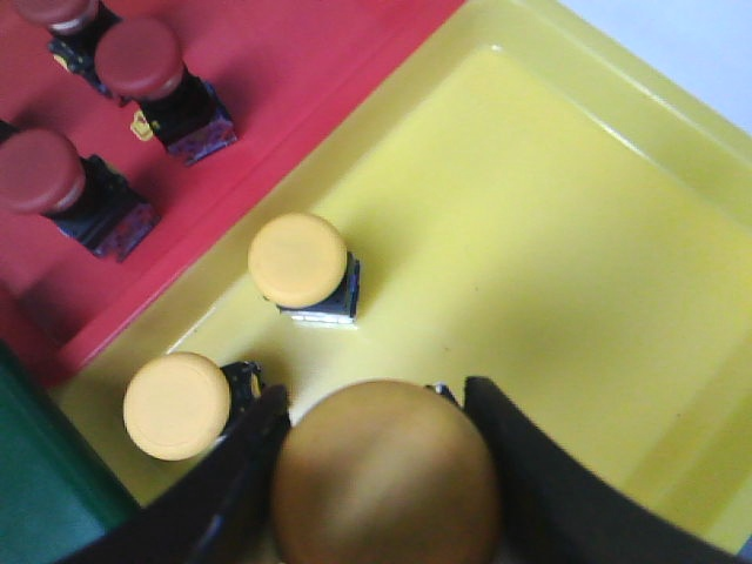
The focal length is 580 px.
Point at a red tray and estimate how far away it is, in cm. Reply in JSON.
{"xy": [290, 65], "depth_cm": 32.9}
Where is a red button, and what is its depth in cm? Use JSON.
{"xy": [40, 163], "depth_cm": 24.1}
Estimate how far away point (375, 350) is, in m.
0.288
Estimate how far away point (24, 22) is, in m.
0.351
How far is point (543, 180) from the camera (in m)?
0.303
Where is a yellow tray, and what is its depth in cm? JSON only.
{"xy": [542, 206], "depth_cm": 29.9}
